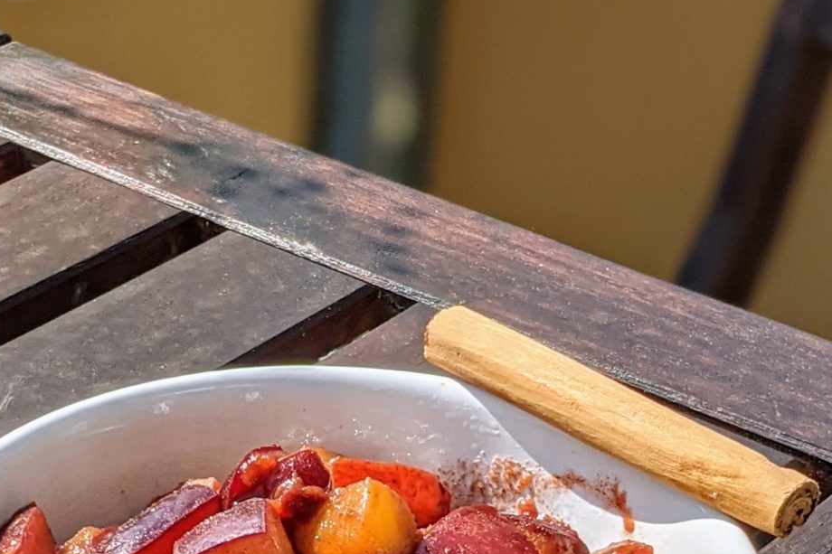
What's the depth of the spot at pixel [450, 49] in this frame? Measure in metres. Use a full sentence.
The distance from the camera to the spot at pixel [450, 49] comes out to 1.773 m.
Which is closer to the camera if you compare the spot at pixel [434, 40] and the cinnamon stick at [619, 421]? Answer in a sentence.
Checking the spot at pixel [434, 40] against the cinnamon stick at [619, 421], the one with less depth is the cinnamon stick at [619, 421].
Checking: how far is the spot at pixel [570, 502] from my camera right now? Measure in metres. Answer in a sentence.
Seen from the camera, the spot at pixel [570, 502] lies at a depth of 0.630 m.
